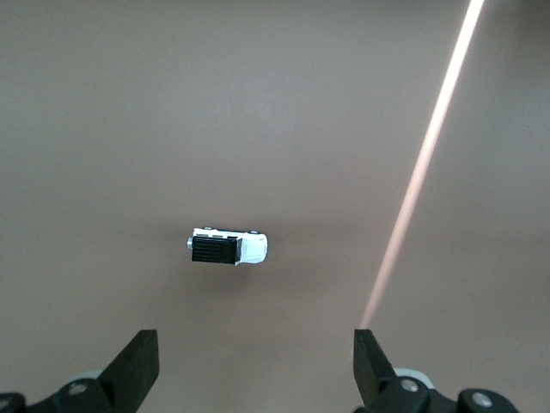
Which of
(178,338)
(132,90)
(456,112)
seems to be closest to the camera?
(132,90)

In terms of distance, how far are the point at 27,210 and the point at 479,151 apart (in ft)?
2.607

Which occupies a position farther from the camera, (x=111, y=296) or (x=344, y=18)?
(x=111, y=296)

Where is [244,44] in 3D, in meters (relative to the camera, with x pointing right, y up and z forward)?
(-0.054, 0.270, 0.540)

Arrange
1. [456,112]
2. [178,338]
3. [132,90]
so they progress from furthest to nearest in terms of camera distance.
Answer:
[178,338], [456,112], [132,90]

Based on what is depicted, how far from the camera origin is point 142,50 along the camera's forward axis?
533 mm

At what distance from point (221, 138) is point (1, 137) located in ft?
1.177

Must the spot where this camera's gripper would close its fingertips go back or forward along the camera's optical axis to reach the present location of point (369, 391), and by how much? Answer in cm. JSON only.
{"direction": "back", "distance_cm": 4.0}

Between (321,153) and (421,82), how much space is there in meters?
0.209

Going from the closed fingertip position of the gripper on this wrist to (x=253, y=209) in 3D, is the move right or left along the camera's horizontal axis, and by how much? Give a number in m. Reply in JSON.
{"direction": "left", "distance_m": 0.033}

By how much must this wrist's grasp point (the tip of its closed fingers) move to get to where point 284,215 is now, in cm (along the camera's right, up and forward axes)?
(2.2, 5.3, 42.5)

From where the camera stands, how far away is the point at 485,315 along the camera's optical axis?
0.642 m

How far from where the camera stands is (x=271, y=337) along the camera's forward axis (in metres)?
0.624

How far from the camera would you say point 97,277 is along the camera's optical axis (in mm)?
587

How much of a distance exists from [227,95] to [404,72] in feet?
0.990

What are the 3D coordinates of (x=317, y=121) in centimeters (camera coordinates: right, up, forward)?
(6.8, 15.0, 56.7)

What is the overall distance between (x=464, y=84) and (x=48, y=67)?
691 mm

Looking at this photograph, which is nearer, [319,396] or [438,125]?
[438,125]

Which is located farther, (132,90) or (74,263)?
(74,263)

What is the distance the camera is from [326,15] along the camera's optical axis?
0.540 meters

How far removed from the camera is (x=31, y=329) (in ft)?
1.952

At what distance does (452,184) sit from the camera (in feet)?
1.959

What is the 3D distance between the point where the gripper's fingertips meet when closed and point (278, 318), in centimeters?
47.6

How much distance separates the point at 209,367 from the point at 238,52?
566 millimetres

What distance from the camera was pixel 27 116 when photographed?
0.539 metres

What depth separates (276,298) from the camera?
2.010 ft

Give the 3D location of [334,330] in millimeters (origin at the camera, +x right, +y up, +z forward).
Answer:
(108, -228, 629)
